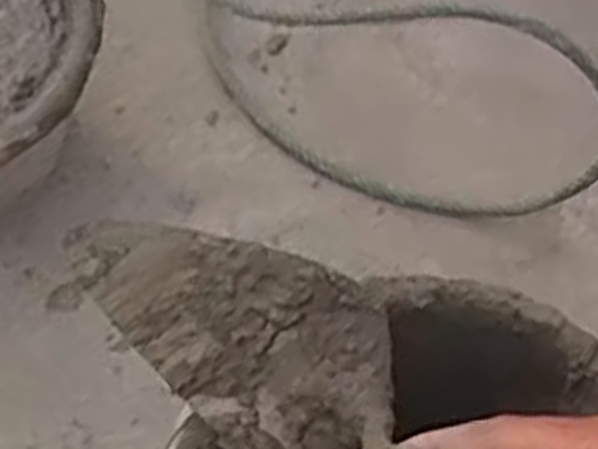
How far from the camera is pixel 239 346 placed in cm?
44.8

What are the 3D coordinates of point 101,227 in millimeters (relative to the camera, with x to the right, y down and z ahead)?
(-77, 2, 460)

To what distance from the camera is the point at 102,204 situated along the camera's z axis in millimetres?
854

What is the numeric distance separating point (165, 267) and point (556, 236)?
41.0 cm

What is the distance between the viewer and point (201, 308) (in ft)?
1.478

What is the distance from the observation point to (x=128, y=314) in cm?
45.6

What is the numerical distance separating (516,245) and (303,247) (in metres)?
0.152

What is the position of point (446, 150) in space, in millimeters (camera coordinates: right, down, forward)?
(111, -56, 845)

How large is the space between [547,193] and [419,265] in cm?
10.5

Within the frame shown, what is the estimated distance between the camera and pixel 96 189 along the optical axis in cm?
86.0

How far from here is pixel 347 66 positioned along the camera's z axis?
88.2 centimetres

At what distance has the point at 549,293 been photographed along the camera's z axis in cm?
76.7

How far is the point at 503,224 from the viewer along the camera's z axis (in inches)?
31.26

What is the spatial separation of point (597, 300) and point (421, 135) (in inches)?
7.48

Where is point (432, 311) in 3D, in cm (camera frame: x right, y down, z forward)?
(7.3, 4.7, 60.4)

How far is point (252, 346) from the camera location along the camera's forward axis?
1.468ft

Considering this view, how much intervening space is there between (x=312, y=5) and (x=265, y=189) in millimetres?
188

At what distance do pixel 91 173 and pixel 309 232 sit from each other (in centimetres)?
17.7
